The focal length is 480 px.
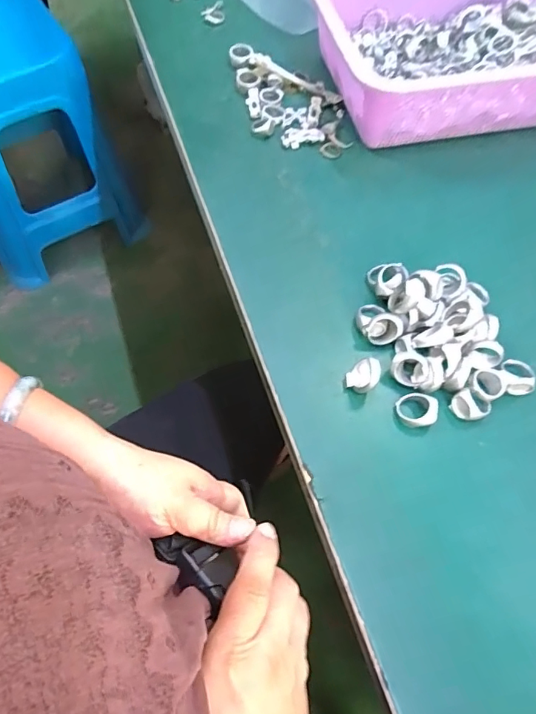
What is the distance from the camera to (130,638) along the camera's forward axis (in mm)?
148

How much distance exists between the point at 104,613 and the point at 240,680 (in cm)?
11.1

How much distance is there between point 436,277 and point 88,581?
32.6 centimetres

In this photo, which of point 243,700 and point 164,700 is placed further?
point 243,700

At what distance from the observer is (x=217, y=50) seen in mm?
561

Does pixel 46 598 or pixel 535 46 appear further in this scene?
pixel 535 46

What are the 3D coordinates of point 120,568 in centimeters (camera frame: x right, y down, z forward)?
(-5.4, 7.7, 16.1)

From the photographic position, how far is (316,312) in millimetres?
412

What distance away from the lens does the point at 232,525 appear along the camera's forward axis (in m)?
0.279

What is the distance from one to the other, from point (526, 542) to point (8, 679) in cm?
31.7

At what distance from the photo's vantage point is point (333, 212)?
457 millimetres

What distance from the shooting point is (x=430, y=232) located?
17.73 inches

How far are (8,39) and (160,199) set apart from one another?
0.466 metres

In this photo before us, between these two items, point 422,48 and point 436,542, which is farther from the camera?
point 422,48

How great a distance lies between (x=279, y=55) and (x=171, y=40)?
0.398 ft

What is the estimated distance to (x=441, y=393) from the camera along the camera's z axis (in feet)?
1.202

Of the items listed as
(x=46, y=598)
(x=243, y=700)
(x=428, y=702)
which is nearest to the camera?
(x=46, y=598)

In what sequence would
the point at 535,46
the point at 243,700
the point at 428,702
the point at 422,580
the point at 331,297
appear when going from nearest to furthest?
the point at 243,700 < the point at 428,702 < the point at 422,580 < the point at 331,297 < the point at 535,46

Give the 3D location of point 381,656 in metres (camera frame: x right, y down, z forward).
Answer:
(0.066, 0.183, 0.281)

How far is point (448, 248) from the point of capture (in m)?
0.446

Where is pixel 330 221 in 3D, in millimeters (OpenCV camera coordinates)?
(50, -115, 452)

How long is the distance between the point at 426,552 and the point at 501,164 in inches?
14.79

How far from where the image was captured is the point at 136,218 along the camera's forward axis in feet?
4.332
